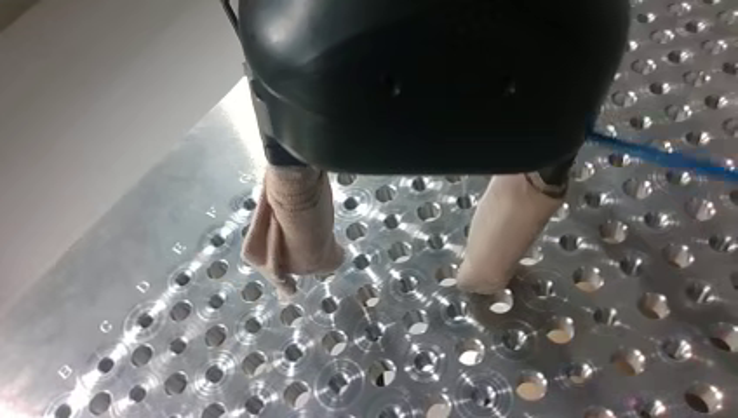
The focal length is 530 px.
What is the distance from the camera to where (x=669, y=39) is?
0.22 meters

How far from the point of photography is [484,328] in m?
0.17

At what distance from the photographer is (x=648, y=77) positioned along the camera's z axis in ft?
0.69

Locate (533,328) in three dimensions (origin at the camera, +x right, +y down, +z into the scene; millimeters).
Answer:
(49, 32, 165)

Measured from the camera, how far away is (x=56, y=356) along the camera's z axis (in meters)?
0.20

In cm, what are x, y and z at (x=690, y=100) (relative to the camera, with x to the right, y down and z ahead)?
(11.9, -4.7, 20.1)

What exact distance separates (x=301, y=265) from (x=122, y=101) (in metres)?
1.43

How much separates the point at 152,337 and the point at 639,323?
0.17m

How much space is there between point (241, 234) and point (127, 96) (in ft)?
4.46

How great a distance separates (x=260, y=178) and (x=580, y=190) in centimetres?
13.0

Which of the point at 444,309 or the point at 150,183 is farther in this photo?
the point at 150,183

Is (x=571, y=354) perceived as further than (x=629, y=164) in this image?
No

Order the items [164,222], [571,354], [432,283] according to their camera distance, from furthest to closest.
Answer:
1. [164,222]
2. [432,283]
3. [571,354]

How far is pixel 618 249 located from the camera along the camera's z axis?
173mm

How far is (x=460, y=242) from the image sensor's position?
18.8 cm

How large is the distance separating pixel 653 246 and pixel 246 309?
0.461 ft

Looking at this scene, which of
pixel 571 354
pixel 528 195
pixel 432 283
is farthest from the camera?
pixel 432 283

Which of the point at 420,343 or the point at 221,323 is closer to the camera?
the point at 420,343

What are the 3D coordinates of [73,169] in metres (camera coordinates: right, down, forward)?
(-0.722, -0.133, 1.273)

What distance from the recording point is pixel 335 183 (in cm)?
21.8

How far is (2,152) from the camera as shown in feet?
4.52

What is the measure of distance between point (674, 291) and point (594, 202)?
3.9 cm

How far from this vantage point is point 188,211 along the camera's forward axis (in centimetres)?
22.8
